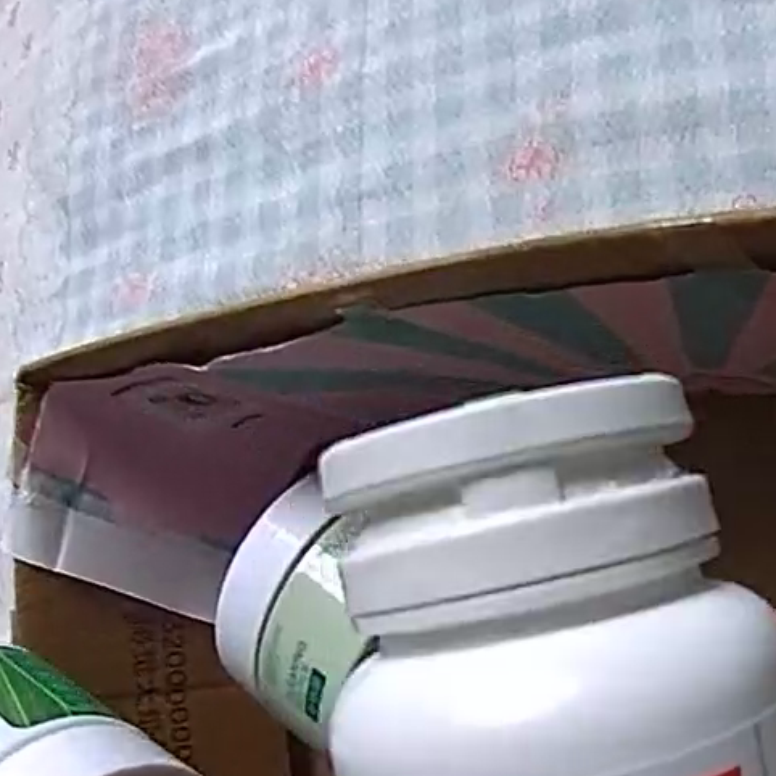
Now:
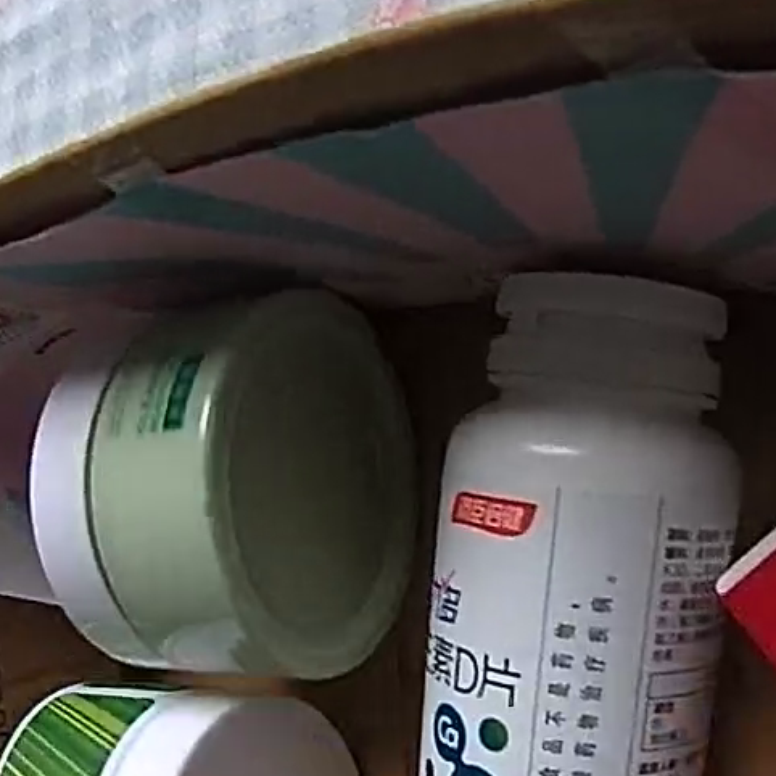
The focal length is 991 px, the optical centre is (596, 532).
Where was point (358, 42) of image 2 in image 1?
[534, 243]
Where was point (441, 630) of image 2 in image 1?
hidden
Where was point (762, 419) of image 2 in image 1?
out of view
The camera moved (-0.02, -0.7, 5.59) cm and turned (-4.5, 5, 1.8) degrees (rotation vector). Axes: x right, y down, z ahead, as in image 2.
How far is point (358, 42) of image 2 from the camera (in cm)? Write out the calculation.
Match in image 1: (534, 243)
Lens distortion: too large to triangulate
Depth by eye ≈ 8.9 cm
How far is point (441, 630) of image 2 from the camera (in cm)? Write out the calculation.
Match in image 1: hidden, so can't triangulate
Depth by eye ≈ 15.5 cm
